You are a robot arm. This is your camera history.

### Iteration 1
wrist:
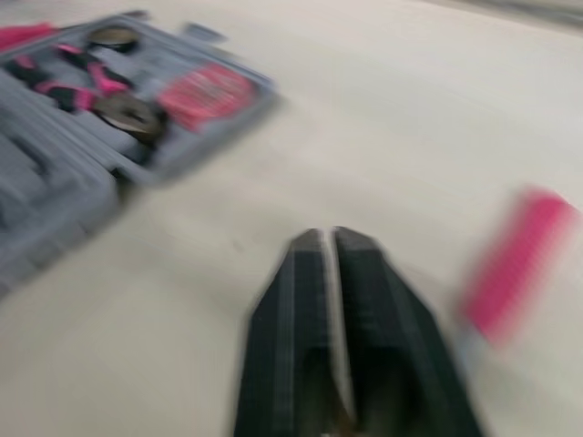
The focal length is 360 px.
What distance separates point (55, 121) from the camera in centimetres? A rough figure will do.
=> 22 cm
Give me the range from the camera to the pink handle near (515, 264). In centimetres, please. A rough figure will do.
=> 16 cm
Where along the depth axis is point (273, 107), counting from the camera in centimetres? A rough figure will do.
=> 24 cm

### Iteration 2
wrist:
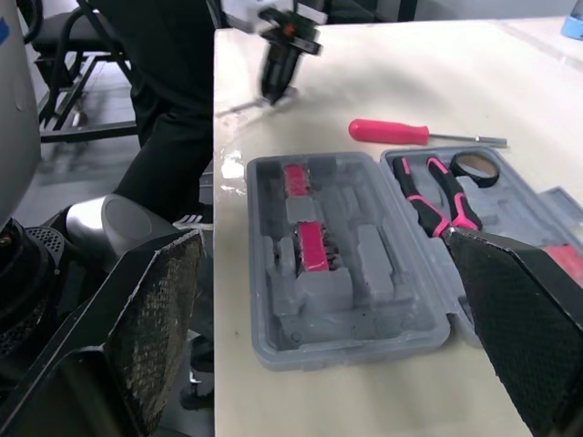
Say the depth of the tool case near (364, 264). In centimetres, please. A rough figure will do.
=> 25 cm
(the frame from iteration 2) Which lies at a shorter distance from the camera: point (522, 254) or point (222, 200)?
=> point (522, 254)
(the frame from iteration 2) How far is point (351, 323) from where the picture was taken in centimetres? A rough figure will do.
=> 23 cm
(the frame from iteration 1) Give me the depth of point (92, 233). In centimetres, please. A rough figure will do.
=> 17 cm
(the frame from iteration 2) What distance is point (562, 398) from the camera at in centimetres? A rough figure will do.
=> 6 cm
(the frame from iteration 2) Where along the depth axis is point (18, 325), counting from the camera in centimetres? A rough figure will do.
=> 27 cm
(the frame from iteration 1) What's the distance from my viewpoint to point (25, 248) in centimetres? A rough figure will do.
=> 16 cm
